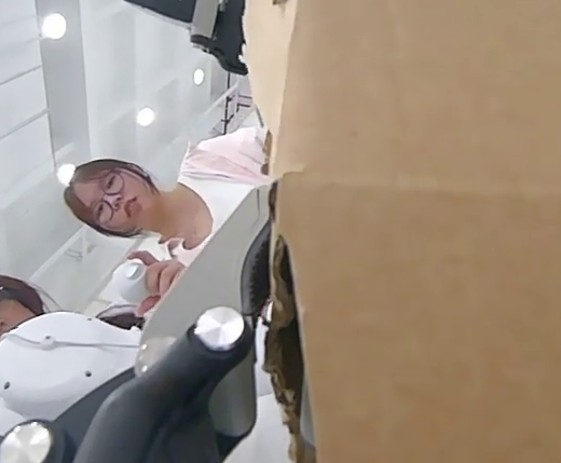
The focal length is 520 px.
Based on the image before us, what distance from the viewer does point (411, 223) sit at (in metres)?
0.07

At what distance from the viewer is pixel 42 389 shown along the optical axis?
1.602 ft

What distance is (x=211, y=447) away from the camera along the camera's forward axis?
0.09m

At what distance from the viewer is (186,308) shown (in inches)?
3.84

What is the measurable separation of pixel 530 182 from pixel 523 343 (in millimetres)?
22

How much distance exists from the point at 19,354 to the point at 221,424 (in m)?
0.49

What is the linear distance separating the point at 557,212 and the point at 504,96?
0.082 ft

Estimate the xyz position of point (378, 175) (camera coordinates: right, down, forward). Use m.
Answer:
(0.013, -0.007, 0.068)

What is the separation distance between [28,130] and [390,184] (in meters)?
5.15

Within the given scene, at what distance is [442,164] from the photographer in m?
0.07

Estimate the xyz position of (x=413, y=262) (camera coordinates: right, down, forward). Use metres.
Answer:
(0.016, 0.004, 0.063)

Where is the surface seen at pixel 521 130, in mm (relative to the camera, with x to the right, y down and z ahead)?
(35, -15, 74)

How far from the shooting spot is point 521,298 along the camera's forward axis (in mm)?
60

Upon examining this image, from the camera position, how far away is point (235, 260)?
0.10m

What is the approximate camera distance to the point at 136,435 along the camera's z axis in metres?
0.07

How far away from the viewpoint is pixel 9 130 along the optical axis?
4.41 metres

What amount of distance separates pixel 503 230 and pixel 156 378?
2.15 inches
